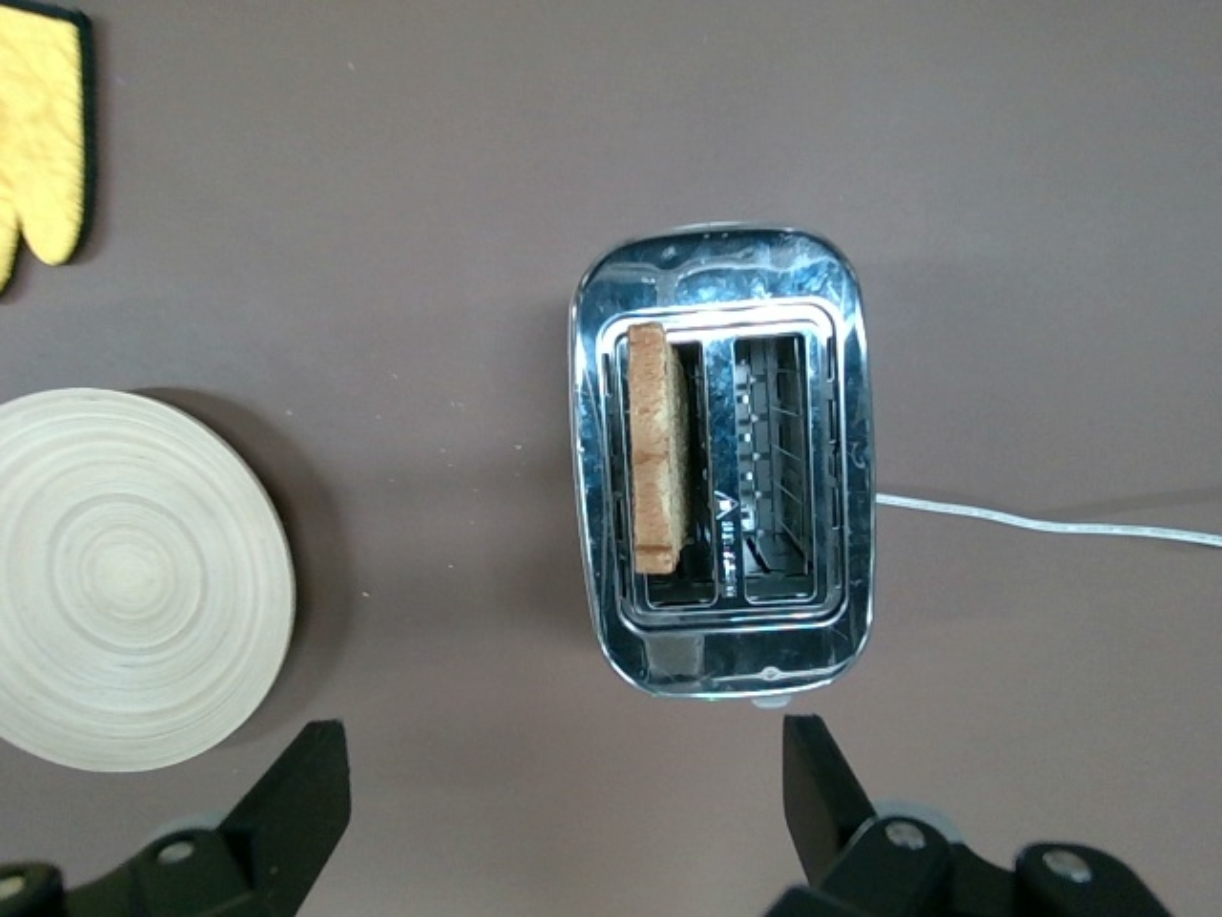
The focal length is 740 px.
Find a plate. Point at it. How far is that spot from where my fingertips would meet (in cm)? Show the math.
Where the fingertips would meet: pixel (567, 730), depth: about 16.4 cm
Plate: pixel (146, 564), depth: about 57.4 cm
Ahead = object depth - fingertip depth = 57.4 - 16.4 = 41.0 cm
Right of the fingertips: about -35.7 cm
Down from the fingertips: about 2.1 cm
Total distance = sqrt(ahead^2 + right^2 + down^2) = sqrt(41.0^2 + (-35.7)^2 + 2.1^2) = 54.4 cm
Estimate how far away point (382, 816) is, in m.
0.615
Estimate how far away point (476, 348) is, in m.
0.560
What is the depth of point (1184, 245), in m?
0.522
